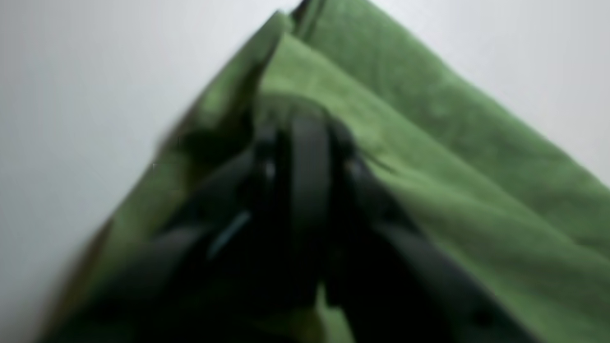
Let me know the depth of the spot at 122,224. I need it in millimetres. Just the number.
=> 141
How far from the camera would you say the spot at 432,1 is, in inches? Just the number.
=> 7.5
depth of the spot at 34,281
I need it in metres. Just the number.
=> 0.132
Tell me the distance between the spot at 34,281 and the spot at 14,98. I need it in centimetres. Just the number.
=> 5.6
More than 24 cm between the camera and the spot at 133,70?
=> no
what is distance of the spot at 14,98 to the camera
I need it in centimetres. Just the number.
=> 13.4
